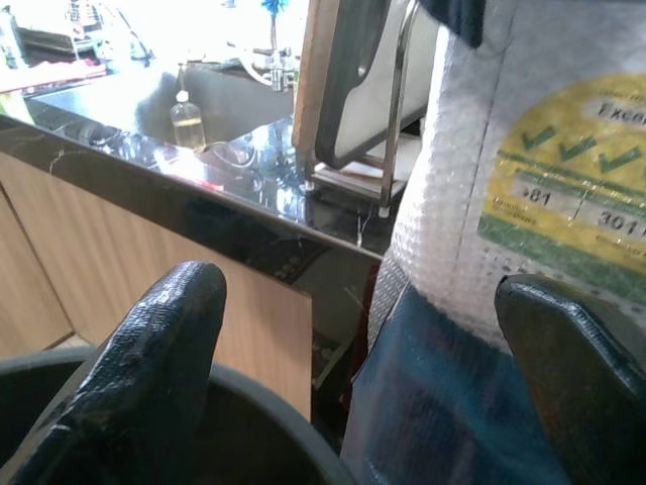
1. What is the depth value of the spot at pixel (160, 250)?
72.3 cm
2. Tell me if the spot at pixel (323, 142) is nearer to the camera than 20 cm. (Y/N)
N
3. What depth does the camera see the spot at pixel (30, 236) at?
111.0 cm
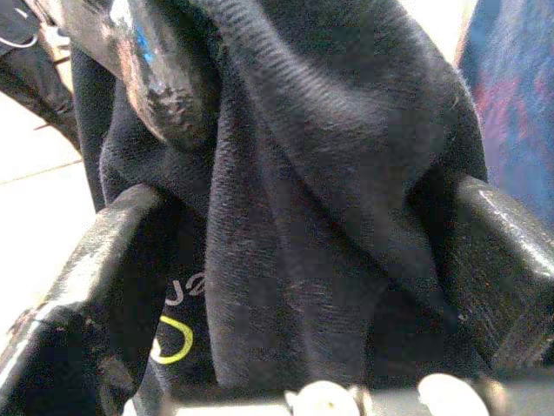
4. What is the depth value of the dark garment at pixel (294, 198)?
7.2 cm
5. Tell me if the spot at pixel (417, 134) is nearer to the camera than 13 cm. (Y/N)
Y
6. What depth does the camera see the spot at pixel (187, 61) at?
6.1 cm
